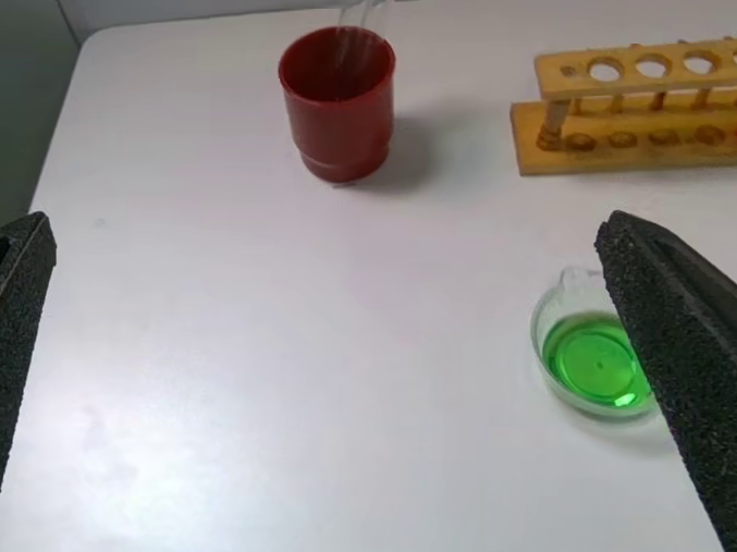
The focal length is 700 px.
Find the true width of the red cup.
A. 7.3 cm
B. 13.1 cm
A.
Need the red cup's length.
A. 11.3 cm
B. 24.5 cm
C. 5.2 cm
A.
